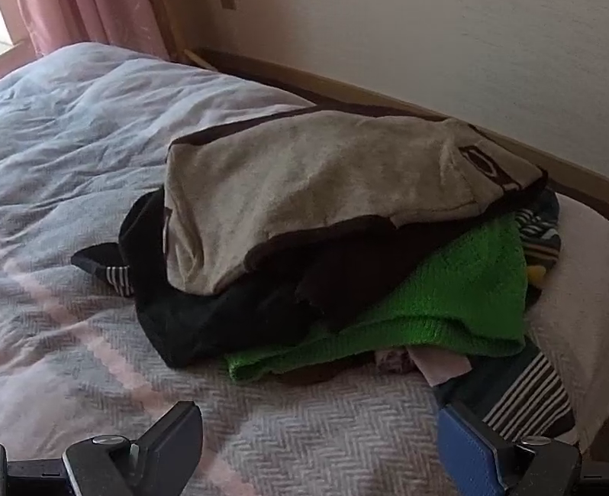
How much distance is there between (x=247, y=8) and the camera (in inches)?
79.31

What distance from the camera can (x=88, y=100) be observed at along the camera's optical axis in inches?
38.03

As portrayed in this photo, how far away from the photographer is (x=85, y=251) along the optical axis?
627mm

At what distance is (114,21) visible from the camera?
1881 mm

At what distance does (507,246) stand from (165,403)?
0.32 m

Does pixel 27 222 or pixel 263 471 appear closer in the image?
pixel 263 471

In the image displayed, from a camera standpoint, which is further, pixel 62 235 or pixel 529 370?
pixel 62 235

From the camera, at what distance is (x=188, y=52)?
2.26 metres

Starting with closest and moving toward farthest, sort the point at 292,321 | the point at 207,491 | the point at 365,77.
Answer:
the point at 207,491, the point at 292,321, the point at 365,77

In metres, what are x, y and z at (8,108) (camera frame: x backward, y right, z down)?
(-1.054, -0.622, -0.297)

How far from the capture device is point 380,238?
18.67 inches

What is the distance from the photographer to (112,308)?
0.57 metres

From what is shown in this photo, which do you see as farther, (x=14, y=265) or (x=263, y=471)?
(x=14, y=265)

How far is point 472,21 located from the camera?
4.830 feet

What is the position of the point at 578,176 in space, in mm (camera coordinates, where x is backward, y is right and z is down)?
(-1525, 802, -217)

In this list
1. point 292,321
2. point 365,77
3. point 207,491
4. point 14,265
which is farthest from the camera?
point 365,77

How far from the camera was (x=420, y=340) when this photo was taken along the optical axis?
1.421 ft

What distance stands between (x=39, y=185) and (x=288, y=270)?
20.45 inches

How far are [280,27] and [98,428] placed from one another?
5.915 ft

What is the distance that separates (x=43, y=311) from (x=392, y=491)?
433 millimetres

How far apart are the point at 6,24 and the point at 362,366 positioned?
6.223 feet

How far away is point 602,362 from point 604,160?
48.17 inches

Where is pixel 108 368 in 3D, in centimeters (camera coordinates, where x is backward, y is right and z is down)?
(-50.0, -18.3, 11.0)
